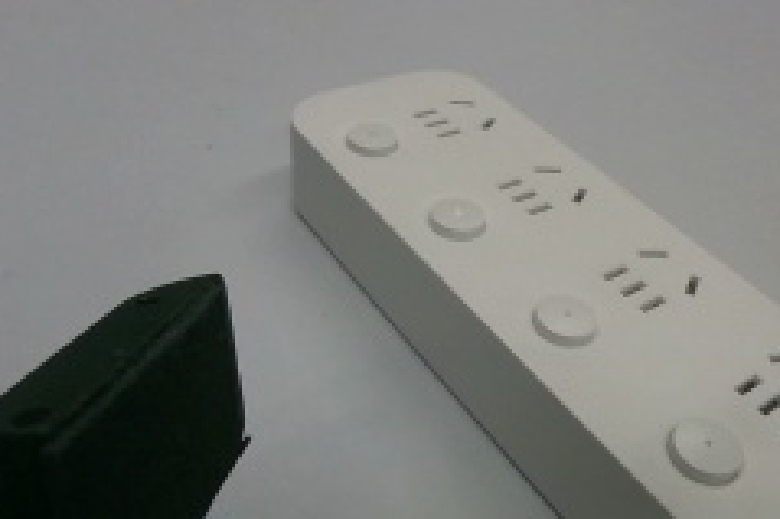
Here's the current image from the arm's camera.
- Grasp planning: width of the round switch at (703,452), in mm?
- 15 millimeters
